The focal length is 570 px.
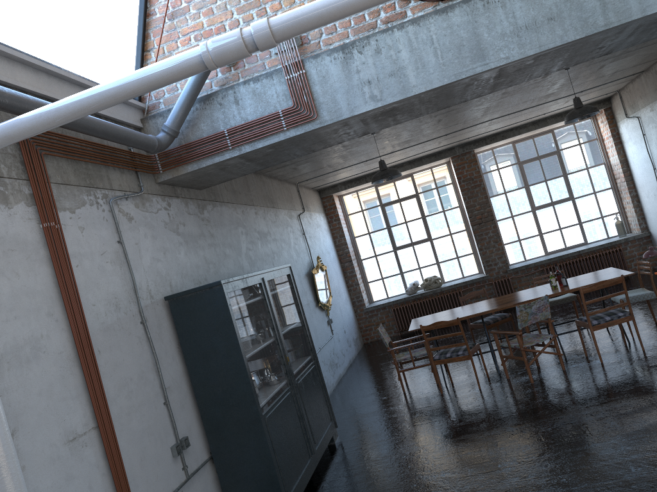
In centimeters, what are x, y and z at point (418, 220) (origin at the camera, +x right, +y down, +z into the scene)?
(224, -65, 1422)

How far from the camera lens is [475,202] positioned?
13.2m

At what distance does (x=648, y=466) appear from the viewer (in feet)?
14.2

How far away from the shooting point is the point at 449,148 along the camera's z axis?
13.2 meters

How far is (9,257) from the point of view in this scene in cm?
353

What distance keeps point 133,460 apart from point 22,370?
1.18 metres

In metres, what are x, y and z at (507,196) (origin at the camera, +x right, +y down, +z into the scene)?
(4.33, -1.20, 13.78)

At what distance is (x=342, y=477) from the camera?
231 inches

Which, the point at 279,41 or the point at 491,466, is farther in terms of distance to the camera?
the point at 491,466

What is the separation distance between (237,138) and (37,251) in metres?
2.30

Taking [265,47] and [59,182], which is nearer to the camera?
[265,47]

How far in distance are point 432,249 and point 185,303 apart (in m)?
9.86

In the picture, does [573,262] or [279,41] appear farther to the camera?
[573,262]

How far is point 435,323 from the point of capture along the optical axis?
7665 millimetres

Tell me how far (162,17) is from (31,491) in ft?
14.7

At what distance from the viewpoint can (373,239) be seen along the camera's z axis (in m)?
14.5

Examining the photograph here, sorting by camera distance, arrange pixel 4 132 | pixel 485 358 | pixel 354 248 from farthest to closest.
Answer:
pixel 354 248, pixel 485 358, pixel 4 132

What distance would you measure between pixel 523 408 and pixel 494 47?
387 centimetres

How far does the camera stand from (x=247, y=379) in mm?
5018

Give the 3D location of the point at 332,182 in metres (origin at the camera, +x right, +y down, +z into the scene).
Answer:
(0.10, -1.46, 13.04)

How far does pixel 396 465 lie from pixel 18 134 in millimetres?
4772

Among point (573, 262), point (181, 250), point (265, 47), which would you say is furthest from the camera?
point (573, 262)

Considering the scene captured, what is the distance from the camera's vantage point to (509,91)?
28.5 feet
